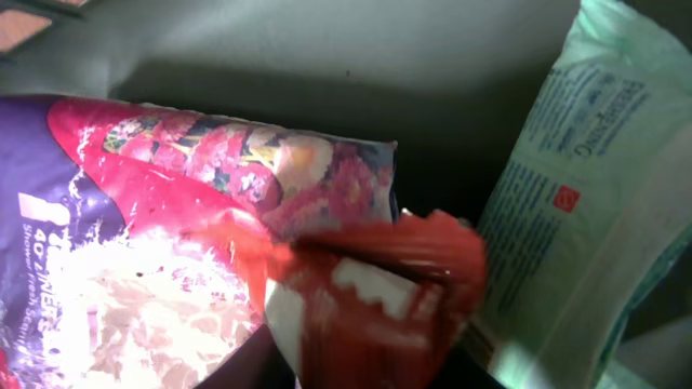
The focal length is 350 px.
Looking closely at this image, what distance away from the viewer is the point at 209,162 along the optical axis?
0.083 m

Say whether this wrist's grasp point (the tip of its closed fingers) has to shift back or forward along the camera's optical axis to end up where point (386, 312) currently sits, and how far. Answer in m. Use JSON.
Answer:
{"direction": "back", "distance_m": 0.030}

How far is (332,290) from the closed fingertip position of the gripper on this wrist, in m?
0.032

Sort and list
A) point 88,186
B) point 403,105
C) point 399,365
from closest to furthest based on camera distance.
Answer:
point 399,365, point 88,186, point 403,105

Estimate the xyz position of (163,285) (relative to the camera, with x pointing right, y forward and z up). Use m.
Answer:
(-0.046, 0.086, -0.022)

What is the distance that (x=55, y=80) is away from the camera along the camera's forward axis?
0.131 m

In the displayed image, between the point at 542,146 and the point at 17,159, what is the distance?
5.38 inches

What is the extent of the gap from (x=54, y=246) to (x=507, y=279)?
12.0cm

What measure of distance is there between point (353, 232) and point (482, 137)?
61 millimetres

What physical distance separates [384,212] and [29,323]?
0.102 m

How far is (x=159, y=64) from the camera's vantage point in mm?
125

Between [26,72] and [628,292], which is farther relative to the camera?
[26,72]

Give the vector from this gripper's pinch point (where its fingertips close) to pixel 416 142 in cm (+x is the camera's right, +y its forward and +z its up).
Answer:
(2.3, 2.2, 5.2)

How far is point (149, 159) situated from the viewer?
8.4cm

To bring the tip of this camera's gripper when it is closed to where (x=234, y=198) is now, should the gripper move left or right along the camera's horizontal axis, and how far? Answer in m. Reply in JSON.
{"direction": "left", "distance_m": 0.026}

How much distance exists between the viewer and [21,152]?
8.9 centimetres

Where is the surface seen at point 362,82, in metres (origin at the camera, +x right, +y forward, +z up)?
(0.004, 0.115, 0.037)

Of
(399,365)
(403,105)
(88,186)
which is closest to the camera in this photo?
(399,365)

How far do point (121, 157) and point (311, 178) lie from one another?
48mm

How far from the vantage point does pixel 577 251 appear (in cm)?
8.2

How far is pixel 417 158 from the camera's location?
0.119m

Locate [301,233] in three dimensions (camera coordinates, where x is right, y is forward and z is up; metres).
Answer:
(-0.011, 0.078, -0.009)

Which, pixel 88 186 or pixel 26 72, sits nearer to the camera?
pixel 88 186

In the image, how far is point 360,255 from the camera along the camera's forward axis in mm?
75

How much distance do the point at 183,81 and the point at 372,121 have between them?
7.0 centimetres

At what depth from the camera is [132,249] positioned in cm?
8.4

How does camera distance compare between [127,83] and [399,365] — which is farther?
[127,83]
